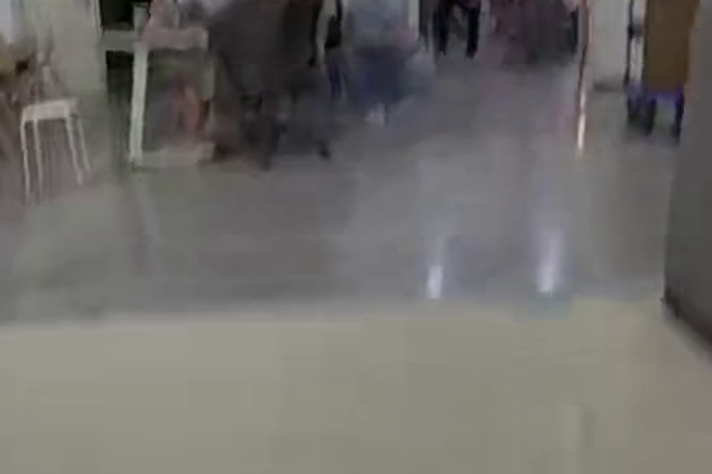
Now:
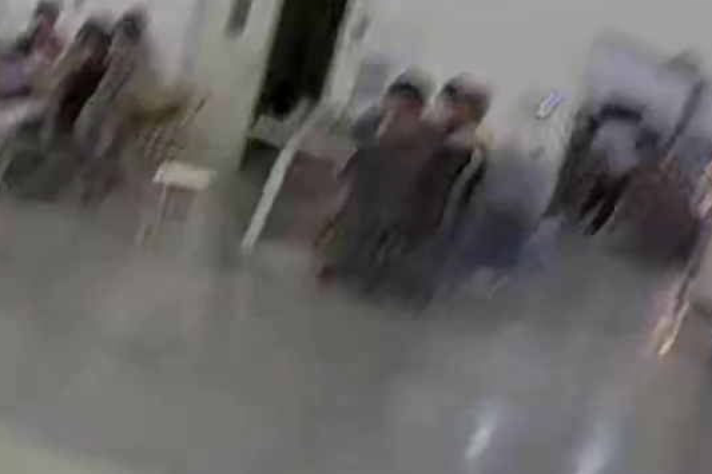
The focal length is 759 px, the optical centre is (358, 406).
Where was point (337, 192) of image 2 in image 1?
[204, 74]
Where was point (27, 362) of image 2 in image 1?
out of view
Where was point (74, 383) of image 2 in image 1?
[2, 327]
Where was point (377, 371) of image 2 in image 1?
[296, 224]
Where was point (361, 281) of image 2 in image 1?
[257, 152]
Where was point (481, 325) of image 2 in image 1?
[387, 158]
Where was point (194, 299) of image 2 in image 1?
[98, 222]
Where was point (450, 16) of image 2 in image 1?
out of view
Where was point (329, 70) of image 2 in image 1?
out of view
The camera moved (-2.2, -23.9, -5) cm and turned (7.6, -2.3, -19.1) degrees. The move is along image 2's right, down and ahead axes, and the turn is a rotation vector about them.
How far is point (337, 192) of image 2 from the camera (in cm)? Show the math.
Match in image 1: (204, 74)
Lens distortion: too large to triangulate
Estimated depth ≈ 413.8 cm
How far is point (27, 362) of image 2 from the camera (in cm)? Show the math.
Match in image 1: out of view, so can't triangulate
Estimated depth ≈ 260.9 cm
